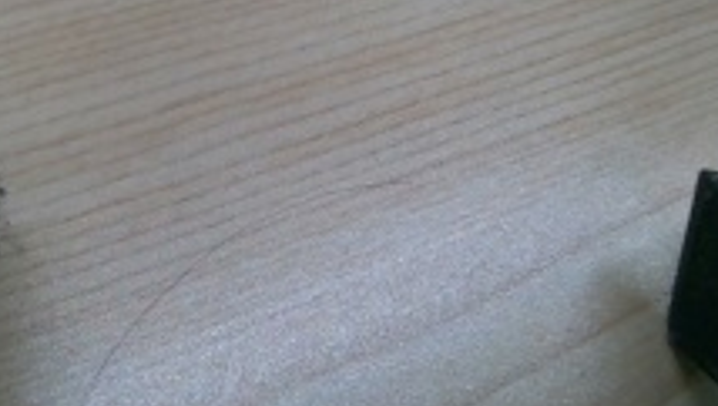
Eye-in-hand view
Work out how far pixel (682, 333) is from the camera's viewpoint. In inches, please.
4.0 in
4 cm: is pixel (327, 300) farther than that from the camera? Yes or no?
yes
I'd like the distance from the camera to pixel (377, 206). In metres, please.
0.105 m
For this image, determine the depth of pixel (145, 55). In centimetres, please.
10.8 cm
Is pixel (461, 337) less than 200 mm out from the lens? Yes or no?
yes
